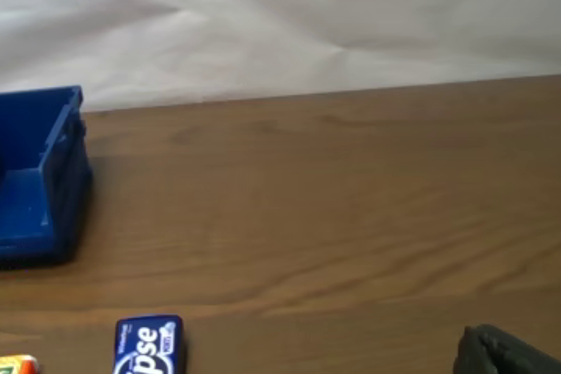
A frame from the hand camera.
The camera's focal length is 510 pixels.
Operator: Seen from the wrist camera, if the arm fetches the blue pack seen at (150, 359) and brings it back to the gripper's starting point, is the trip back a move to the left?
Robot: no
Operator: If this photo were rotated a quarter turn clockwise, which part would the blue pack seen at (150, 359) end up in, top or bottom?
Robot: top
